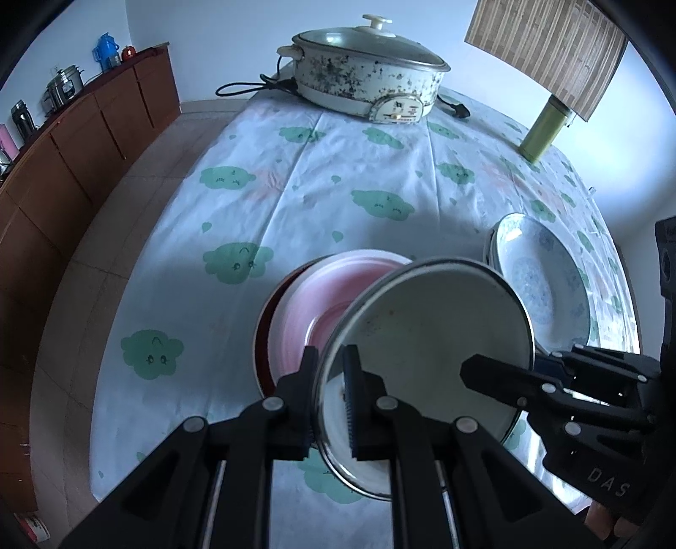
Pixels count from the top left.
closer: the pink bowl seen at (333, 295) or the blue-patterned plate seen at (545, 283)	pink bowl
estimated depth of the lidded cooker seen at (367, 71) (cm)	26.6
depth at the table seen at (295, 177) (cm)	27.9
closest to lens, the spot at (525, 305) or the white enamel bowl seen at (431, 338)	white enamel bowl seen at (431, 338)
